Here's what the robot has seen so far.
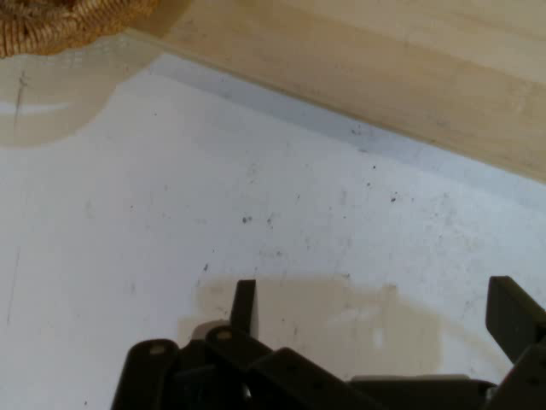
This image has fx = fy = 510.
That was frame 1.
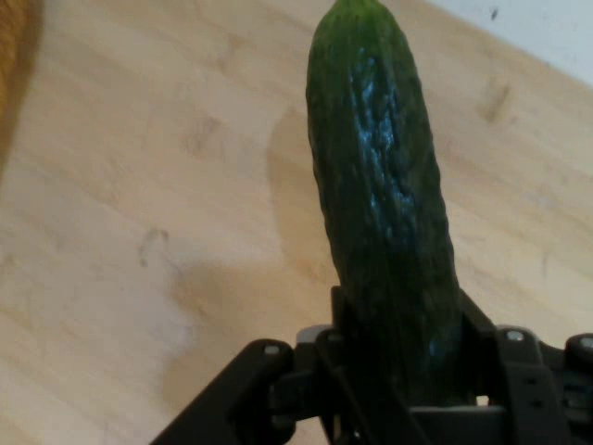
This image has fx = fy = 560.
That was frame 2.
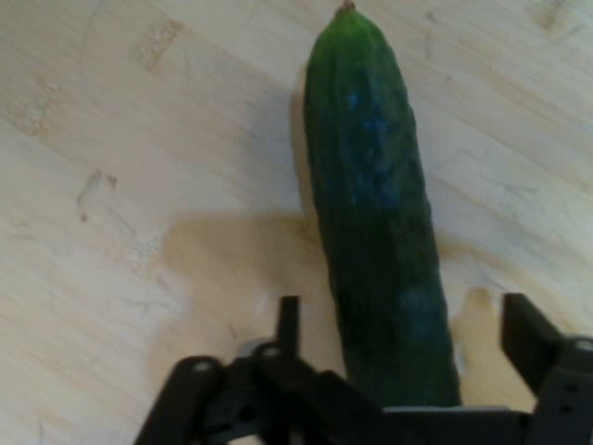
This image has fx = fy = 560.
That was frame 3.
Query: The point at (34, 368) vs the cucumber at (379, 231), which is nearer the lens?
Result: The cucumber at (379, 231)
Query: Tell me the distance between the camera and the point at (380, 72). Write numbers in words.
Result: Eighteen centimetres
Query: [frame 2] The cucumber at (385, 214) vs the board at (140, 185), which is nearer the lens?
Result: The cucumber
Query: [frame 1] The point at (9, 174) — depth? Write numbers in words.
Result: Thirty-four centimetres
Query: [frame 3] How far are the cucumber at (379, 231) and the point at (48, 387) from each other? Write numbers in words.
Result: Fifteen centimetres
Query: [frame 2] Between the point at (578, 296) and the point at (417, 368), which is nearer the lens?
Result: The point at (417, 368)
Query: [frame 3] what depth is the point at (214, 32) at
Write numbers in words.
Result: Twenty-three centimetres
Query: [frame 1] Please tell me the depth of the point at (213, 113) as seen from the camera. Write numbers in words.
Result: Thirty-one centimetres
